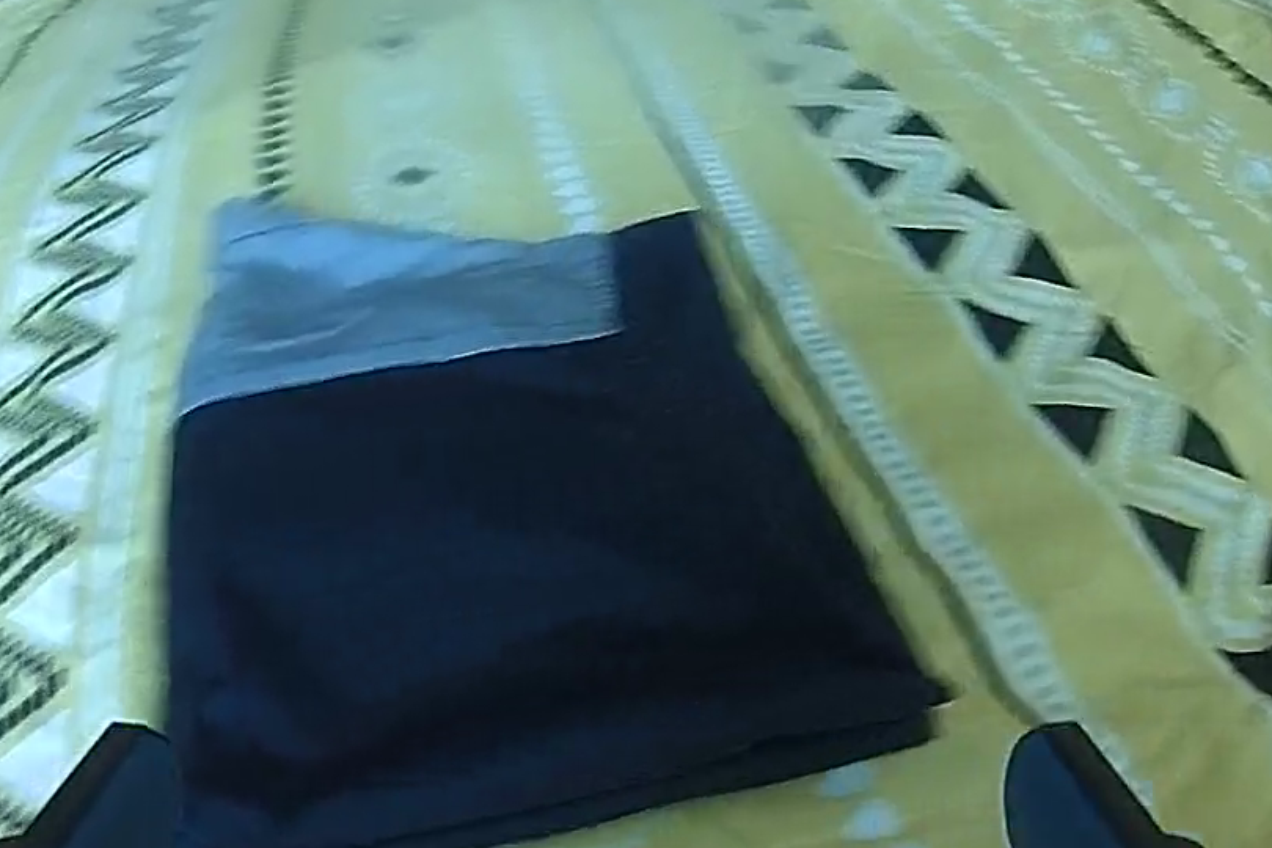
The navy garment at (500,597): how wide?
25.4 cm
What is the direct line distance between the yellow patterned bedspread at (1268,385) and the navy garment at (500,597)?
41.2 cm
Give me the range from the camera to the yellow patterned bedspread.
41.7 cm
Compute the depth of the navy garment at (500,597) in camera coordinates.
33.3 cm
